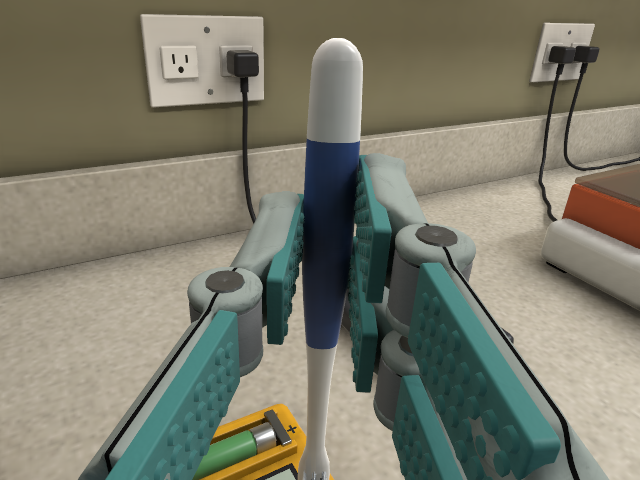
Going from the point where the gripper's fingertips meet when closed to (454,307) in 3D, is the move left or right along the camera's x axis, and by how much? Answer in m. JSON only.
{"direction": "right", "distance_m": 0.018}

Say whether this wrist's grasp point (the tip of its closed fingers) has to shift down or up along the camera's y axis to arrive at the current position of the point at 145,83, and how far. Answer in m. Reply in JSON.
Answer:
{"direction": "up", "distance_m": 0.148}

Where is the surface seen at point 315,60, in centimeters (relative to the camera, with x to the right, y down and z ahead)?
(-0.1, -4.4, 11.8)

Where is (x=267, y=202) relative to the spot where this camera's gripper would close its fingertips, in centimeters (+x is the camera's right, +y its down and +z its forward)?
(-1.7, -1.3, 0.3)

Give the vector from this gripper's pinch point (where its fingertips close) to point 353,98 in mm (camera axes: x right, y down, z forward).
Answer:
(7, -38, -10)

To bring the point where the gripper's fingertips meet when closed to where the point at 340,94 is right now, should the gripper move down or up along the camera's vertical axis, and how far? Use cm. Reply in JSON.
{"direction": "up", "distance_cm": 3.9}

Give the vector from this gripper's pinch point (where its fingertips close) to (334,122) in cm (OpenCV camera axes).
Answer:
(0.2, -3.3, -0.8)

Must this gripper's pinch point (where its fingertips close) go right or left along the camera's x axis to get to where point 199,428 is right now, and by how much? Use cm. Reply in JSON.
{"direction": "left", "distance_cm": 2.2}

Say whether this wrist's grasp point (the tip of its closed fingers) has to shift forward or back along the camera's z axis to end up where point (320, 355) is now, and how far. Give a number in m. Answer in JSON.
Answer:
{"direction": "forward", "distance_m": 0.029}

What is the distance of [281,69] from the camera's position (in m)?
0.503

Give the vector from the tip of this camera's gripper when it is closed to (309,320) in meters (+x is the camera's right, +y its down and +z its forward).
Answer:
(-0.005, 0.023, 0.022)

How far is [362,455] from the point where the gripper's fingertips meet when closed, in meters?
0.202

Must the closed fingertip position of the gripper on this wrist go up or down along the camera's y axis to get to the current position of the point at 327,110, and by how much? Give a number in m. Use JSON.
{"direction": "up", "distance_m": 0.036}

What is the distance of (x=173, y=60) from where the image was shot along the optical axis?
1.436 feet

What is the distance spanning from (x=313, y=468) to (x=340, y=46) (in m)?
0.158

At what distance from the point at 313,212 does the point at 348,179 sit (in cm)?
1.4

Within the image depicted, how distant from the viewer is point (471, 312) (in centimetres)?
7.0

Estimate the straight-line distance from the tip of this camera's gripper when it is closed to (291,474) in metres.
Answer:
0.165

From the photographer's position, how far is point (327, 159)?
4.98 inches
